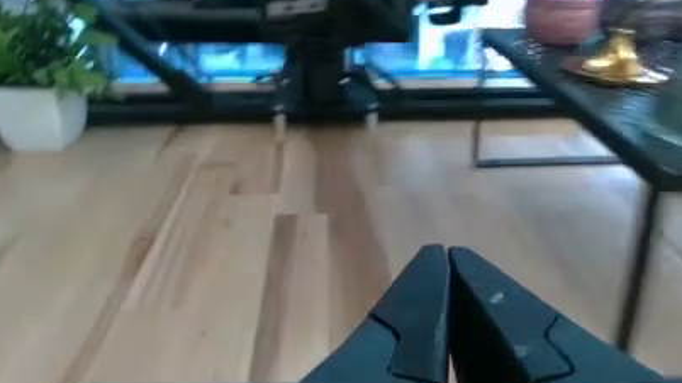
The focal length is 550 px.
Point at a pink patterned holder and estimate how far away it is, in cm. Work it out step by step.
Pixel: (559, 9)
Opposite edges: (524, 15), (599, 19)
Apparent span = √((599 − 524)² + (19 − 15)²) = 75 px
Real span ≈ 6.1 cm
Distance = focal length × real span ÷ apparent span = 550 × 6.1 ÷ 75 = 44.7 cm
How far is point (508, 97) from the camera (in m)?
0.714
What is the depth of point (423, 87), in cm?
75.1
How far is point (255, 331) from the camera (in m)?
0.333
